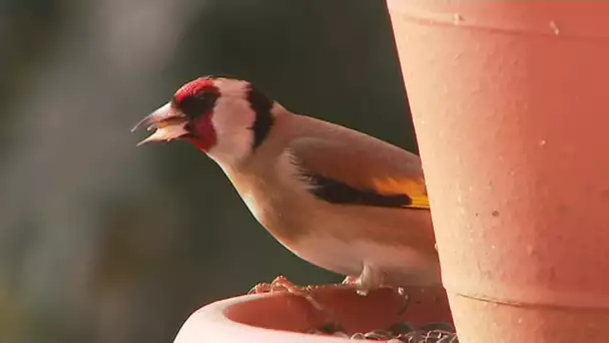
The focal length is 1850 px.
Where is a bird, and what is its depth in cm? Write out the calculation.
Pixel: (313, 184)
Opposite edges: (174, 93), (439, 265)
Span in the image = sqrt((439 - 174)**2 + (265 - 93)**2) = 316 px
Real span ~ 7.3 cm
Distance from the camera = focal length * real span / span in the image = 1850 * 7.3 / 316 = 42.7 cm
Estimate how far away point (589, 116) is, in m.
0.28
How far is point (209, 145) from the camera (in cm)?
45.4
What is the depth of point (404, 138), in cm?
56.8
